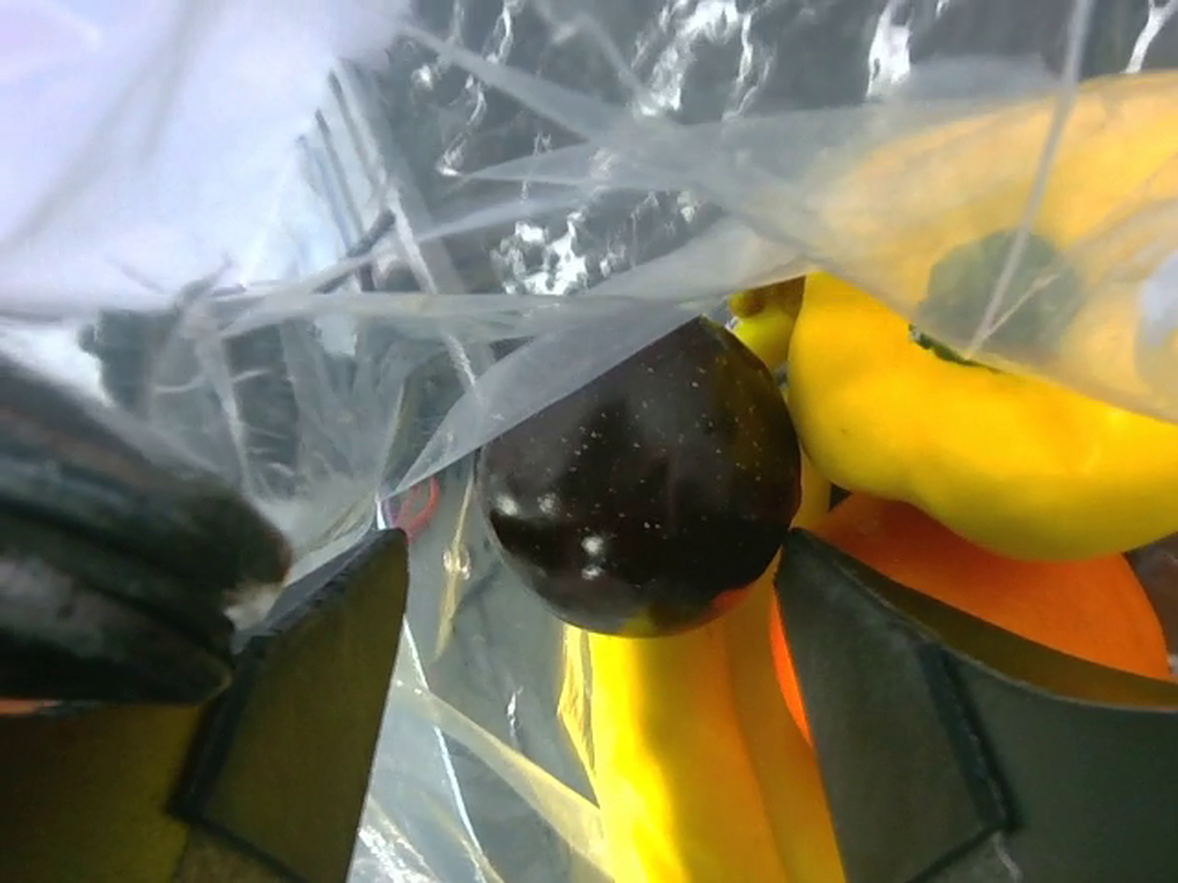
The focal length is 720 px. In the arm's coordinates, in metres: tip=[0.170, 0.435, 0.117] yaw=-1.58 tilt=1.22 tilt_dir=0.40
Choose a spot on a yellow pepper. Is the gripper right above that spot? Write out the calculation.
Yellow pepper: pixel (1050, 473)
Spot straight below the gripper: (838, 549)
Gap right in the image ≈ 0.080 m
Gap up in the image ≈ 0.008 m
Image right, in the arm's axes = (cos(yaw), sin(yaw)) = (cos(-1.58), sin(-1.58)) = (-0.009, -1.000)
Image up, in the arm's axes = (-sin(yaw), cos(yaw)) = (1.000, -0.009)
Move = gap right × image right + gap up × image up = 0.080 × (-0.009, -1.000) + 0.008 × (1.000, -0.009) = (0.007, -0.080) m
New position = tip + move = (0.170, 0.435) + (0.007, -0.080) = (0.177, 0.355) m
Distance to move = √(0.007² + (-0.080)²) = 0.080 m
Lined up (within 0.02 m)? 0.080 ≥ 0.02, so no
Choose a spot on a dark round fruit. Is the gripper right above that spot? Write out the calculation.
Dark round fruit: pixel (639, 501)
Spot straight below the gripper: (838, 549)
Gap right in the image ≈ 0.030 m (measured parallel to the ground, though from here the point appears left of the landing spot)
Gap up in the image ≈ 0.005 m
Image right, in the arm's axes = (cos(yaw), sin(yaw)) = (cos(-1.58), sin(-1.58)) = (-0.009, -1.000)
Image up, in the arm's axes = (-sin(yaw), cos(yaw)) = (1.000, -0.009)
Move = gap right × image right + gap up × image up = 0.030 × (-0.009, -1.000) + 0.005 × (1.000, -0.009) = (0.005, -0.030) m
New position = tip + move = (0.170, 0.435) + (0.005, -0.030) = (0.175, 0.405) m
Distance to move = √(0.005² + (-0.030)²) = 0.030 m
Lined up (within 0.02 m)? 0.030 ≥ 0.02, so no
